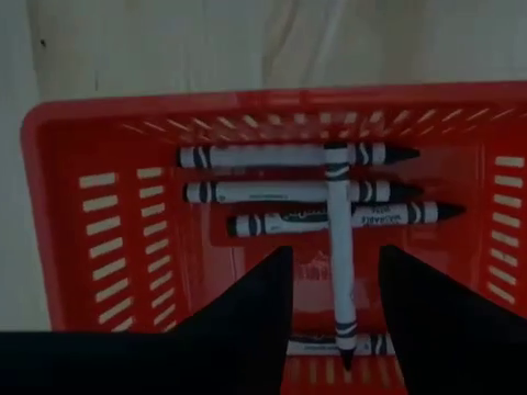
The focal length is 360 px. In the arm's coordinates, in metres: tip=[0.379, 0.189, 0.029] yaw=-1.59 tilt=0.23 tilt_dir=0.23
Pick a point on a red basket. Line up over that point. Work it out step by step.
Red basket: pixel (69, 221)
Going straight down, the gripper lands at: (334, 240)
Gap right in the picture ≈ -0.072 m
Gap up in the picture ≈ 0.014 m
Picture right, in the arm's axes = (cos(yaw), sin(yaw)) = (cos(-1.59), sin(-1.59)) = (-0.019, -1.000)
Picture up, in the arm's axes = (-sin(yaw), cos(yaw)) = (1.000, -0.019)
Move = gap right * picture right + gap up * picture up = -0.072 * (-0.019, -1.000) + 0.014 * (1.000, -0.019) = (0.015, 0.072) m
New position = tip + move = (0.379, 0.189) + (0.015, 0.072) = (0.394, 0.261) m
Length of the move = sqrt(0.015^2 + 0.072^2) = 0.074 m
Already lined up (within 0.02 m)? 0.074 >= 0.02, so no
